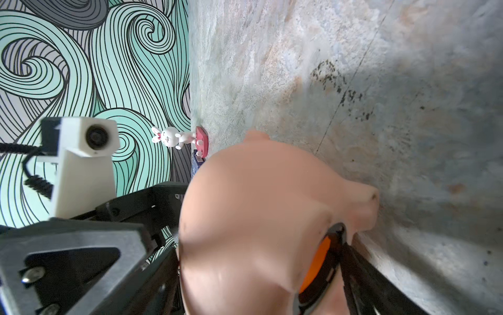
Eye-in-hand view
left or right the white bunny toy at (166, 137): Left
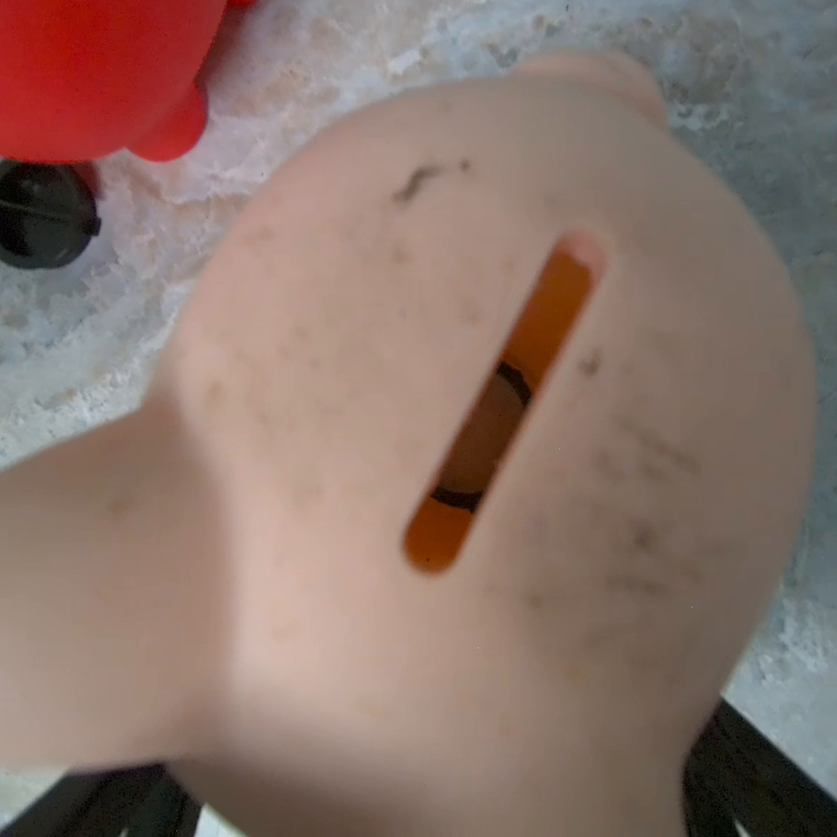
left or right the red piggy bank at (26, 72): Left
